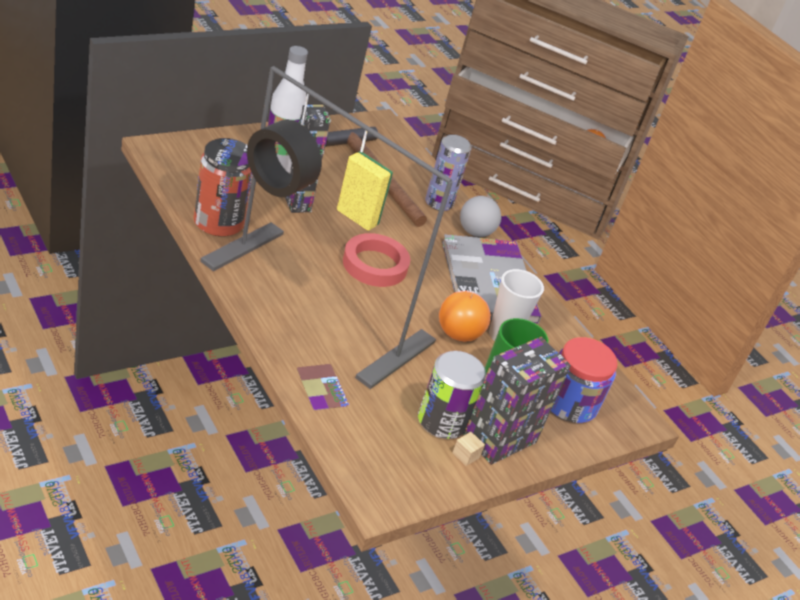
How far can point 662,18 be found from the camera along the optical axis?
479.9 cm

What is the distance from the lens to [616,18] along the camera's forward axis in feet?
10.211

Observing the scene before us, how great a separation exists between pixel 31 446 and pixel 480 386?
1221 millimetres

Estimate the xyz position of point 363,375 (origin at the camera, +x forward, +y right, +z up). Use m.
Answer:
(1.642, -0.053, -0.110)

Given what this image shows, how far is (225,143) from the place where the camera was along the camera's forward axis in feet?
5.840

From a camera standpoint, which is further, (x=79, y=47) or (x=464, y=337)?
(x=79, y=47)

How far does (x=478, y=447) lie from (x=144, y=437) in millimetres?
1112

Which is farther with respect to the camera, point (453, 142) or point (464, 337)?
point (453, 142)

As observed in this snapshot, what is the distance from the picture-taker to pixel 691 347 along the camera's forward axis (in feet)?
9.864

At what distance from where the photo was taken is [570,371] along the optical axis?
5.354ft

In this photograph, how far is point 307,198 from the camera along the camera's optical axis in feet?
6.269

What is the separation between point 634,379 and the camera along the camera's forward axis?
295.8cm

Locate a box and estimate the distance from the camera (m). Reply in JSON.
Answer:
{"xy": [517, 398], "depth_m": 1.495}

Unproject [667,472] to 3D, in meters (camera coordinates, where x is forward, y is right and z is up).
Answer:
(2.722, 0.648, -0.418)

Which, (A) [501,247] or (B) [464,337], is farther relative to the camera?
(A) [501,247]

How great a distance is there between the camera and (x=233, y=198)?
1.780 m

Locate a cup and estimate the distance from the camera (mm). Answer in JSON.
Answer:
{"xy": [515, 298], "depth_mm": 1711}

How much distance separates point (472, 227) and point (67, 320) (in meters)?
1.172

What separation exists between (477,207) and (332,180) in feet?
0.896
